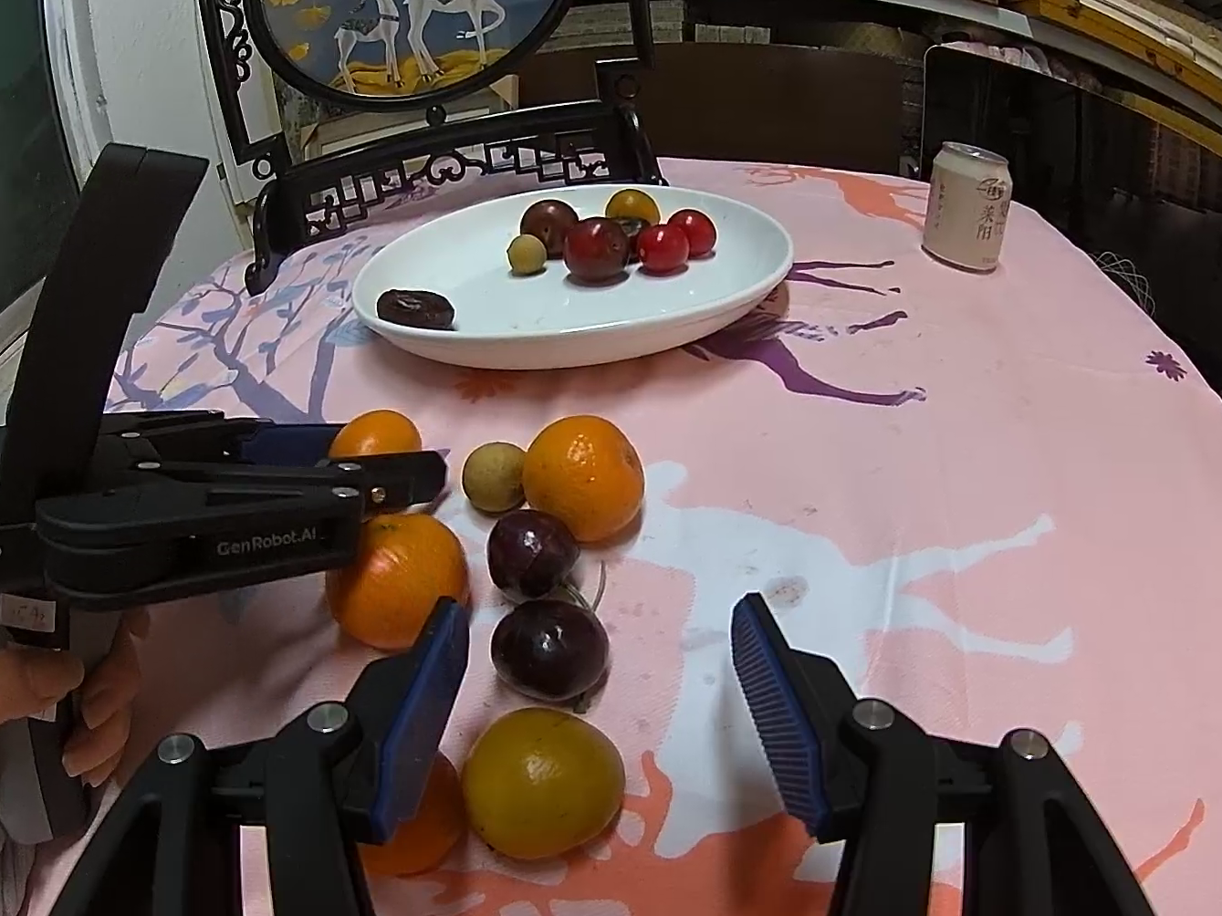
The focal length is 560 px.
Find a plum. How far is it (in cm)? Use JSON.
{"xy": [550, 650], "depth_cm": 13.5}
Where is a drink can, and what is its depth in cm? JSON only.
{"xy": [968, 207], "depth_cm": 30.6}
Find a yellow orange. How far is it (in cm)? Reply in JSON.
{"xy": [544, 784], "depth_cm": 10.2}
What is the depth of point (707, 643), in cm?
15.6
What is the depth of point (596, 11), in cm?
92.6
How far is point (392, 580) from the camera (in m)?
0.143
